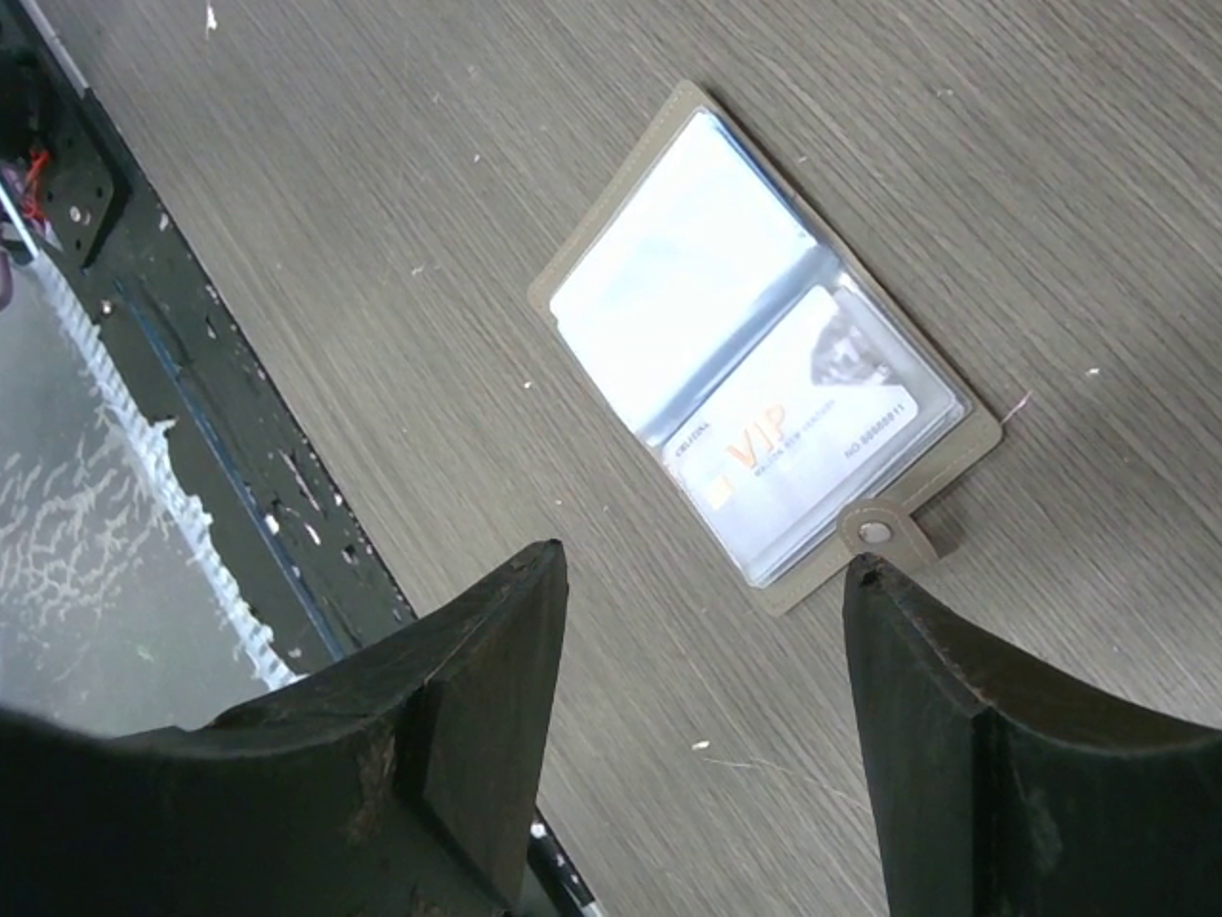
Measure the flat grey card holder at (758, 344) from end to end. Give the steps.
Real size ≈ 17.3 cm
Opposite edges: (604, 191), (923, 566)
Size in pixels = √((923 - 604)² + (566 - 191)²) = 492 px
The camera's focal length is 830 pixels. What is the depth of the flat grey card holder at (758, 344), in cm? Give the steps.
Distance from the camera = focal length · real size / size in pixels = 830 · 17.3 / 492 = 29.2 cm
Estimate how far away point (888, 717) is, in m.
0.11
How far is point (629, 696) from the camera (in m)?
0.33
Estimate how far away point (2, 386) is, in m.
0.56
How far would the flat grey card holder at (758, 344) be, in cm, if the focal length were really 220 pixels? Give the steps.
Distance from the camera = focal length · real size / size in pixels = 220 · 17.3 / 492 = 7.7 cm
